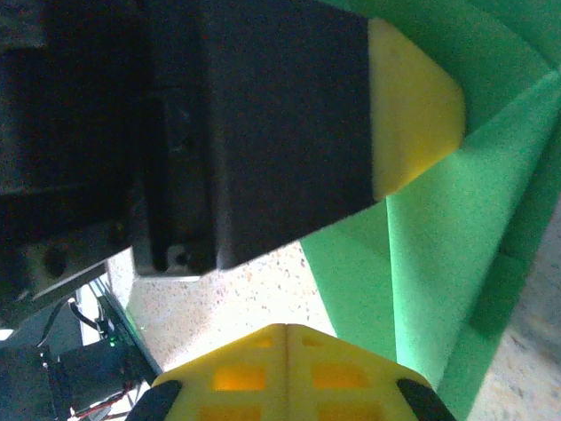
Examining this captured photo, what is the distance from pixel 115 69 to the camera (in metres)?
0.067

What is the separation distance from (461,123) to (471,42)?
21mm

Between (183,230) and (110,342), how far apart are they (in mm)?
387

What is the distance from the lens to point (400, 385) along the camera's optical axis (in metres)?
0.060

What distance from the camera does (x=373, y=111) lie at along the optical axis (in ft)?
0.219

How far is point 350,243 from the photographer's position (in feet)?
0.420

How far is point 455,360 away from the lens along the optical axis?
0.334ft

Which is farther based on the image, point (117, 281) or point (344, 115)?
point (117, 281)

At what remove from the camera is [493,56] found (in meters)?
0.084

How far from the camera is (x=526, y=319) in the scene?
88 millimetres

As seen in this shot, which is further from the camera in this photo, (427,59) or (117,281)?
(117,281)

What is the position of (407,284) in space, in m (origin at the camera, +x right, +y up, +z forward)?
(0.040, -0.023, 0.109)

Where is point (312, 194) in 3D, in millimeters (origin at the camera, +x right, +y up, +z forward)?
(6, 3, 68)

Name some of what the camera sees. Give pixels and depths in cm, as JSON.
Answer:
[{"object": "bare table", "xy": [255, 281], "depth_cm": 18.0}]

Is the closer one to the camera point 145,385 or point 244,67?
point 244,67

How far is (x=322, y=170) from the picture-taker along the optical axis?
0.220ft

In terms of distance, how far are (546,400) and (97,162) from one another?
0.119 metres

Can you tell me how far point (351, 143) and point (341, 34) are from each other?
2.0 centimetres
